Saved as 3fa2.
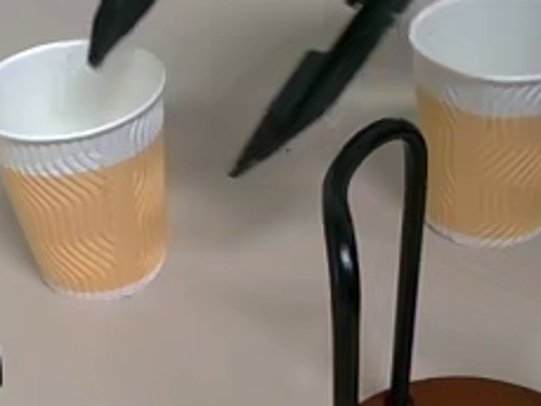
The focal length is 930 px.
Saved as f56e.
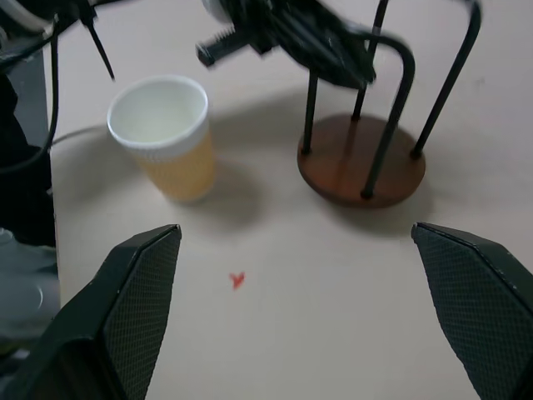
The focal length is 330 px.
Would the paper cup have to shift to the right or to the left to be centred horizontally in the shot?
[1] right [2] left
1
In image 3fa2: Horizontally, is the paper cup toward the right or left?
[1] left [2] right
1
